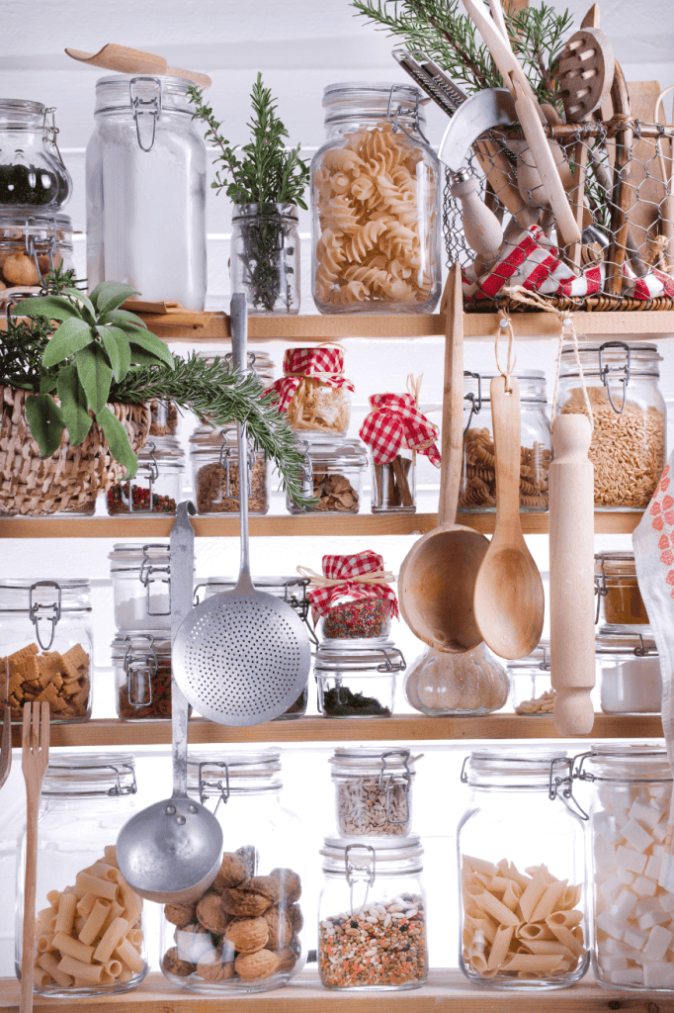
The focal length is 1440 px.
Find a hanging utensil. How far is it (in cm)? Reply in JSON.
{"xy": [243, 628], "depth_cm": 121.1}
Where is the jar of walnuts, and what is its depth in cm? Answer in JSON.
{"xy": [242, 883], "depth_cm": 122.7}
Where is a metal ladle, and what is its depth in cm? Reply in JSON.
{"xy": [174, 821], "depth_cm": 122.2}
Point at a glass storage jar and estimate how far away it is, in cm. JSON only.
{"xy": [83, 880], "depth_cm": 123.4}
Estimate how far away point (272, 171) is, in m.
1.247
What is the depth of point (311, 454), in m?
1.258
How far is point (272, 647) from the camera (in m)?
1.208
